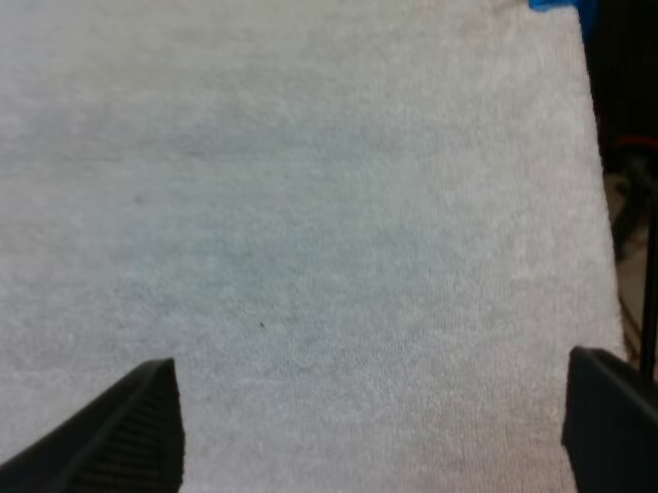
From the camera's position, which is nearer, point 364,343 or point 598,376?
point 598,376

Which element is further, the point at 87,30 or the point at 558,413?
the point at 87,30

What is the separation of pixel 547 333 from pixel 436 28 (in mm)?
252

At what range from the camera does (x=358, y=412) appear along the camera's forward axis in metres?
0.376

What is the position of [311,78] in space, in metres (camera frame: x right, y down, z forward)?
(-0.019, -0.136, 0.478)

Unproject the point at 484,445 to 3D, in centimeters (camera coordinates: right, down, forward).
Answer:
(8.5, 10.9, 36.1)

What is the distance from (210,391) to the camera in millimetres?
396

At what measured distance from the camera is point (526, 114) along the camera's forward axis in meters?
0.450

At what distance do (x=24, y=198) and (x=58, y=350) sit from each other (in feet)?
0.409

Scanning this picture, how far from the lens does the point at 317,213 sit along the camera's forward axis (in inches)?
17.01

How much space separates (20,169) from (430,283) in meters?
0.318

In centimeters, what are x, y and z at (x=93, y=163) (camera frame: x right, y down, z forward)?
(-18.2, -6.9, 47.2)

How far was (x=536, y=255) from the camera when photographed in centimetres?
40.5

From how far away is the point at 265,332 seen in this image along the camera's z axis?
1.336 feet

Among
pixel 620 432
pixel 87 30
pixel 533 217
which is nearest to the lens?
pixel 620 432

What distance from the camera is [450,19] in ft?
1.611

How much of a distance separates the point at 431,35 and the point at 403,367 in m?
0.261

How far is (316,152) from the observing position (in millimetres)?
451

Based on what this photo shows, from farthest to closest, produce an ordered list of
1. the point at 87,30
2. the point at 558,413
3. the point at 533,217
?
the point at 87,30 > the point at 533,217 > the point at 558,413

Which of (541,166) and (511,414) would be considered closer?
(511,414)

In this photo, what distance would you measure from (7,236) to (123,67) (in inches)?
6.31

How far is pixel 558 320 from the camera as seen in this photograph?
1.268ft

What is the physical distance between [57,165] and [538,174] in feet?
1.149
